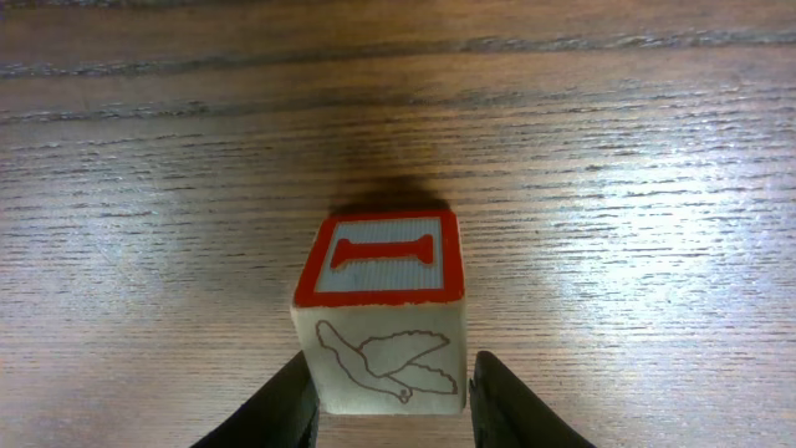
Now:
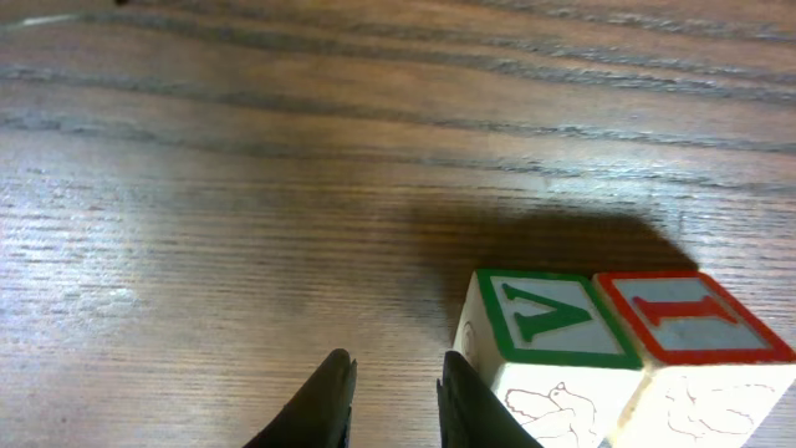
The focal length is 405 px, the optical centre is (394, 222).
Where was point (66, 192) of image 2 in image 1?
out of view
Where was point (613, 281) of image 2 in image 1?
[336, 225]
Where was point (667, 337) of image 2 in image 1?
[335, 279]
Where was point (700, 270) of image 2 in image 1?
[452, 208]
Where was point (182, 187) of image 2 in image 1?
out of view
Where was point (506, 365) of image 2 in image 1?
moved
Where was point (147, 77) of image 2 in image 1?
out of view
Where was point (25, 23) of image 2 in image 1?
out of view
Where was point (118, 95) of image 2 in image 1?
out of view
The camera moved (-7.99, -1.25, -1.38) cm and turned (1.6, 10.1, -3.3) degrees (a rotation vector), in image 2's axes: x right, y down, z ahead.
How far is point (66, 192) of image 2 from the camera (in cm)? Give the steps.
In image 1: out of view, so can't triangulate
Depth ≈ 8.7 cm
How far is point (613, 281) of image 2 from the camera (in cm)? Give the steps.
In image 1: (336, 225)
Lens distortion: small
Without the rotation = (336, 225) rotated by (-1.6, -10.1, 3.3) degrees = (260, 231)
Shift in x = 260 − 613 = -353 px
Pixels from centre = 260 − 394 = -134 px
Depth = (focal length × move right − pixels from centre × move ahead) / shift = (405 × (-7.99) − (-134) × (-1.38)) / (-353) = (-3235.95 − 184.92) / (-353) = -3420.87 / (-353) = 9.7 cm
